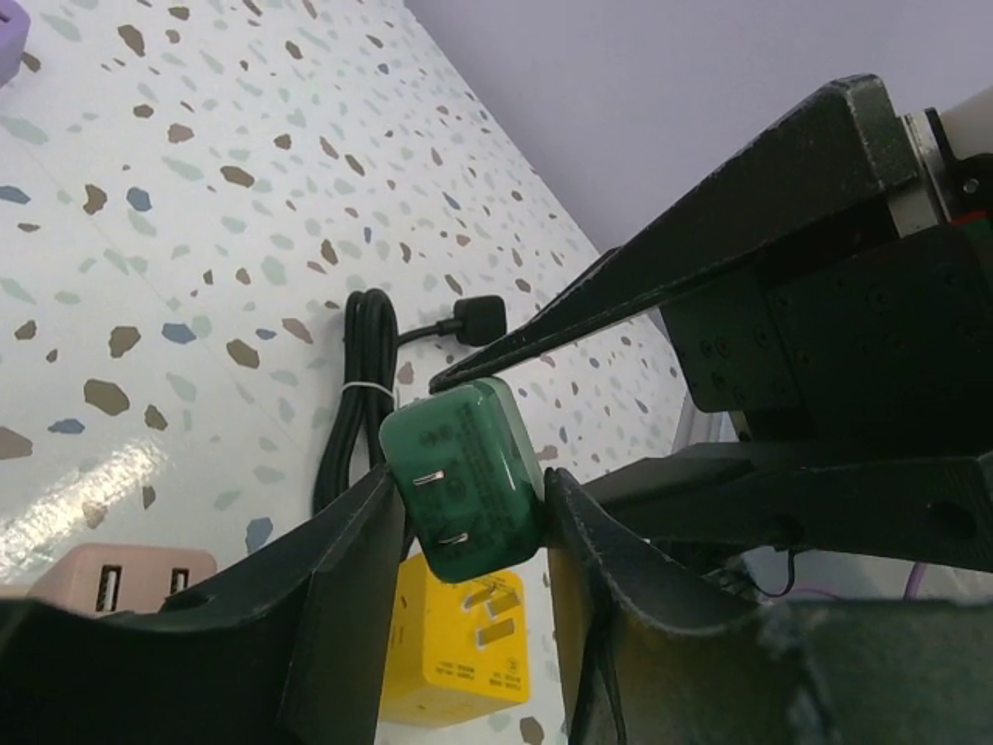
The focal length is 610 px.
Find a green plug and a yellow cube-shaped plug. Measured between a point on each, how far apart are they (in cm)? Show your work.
Green plug: at (456, 446), depth ≈ 13.2 cm
Yellow cube-shaped plug: at (456, 658), depth ≈ 24.9 cm
Difference in the image plane ≈ 10.2 cm
Depth difference = 24.9 - 13.2 = 11.7 cm
Total distance = sqrt(difference in the image plane^2 + depth difference^2) = sqrt(10.2^2 + 11.7^2) = 15.5 cm
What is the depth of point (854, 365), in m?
0.133
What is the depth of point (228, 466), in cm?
28.4
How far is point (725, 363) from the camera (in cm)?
17.5
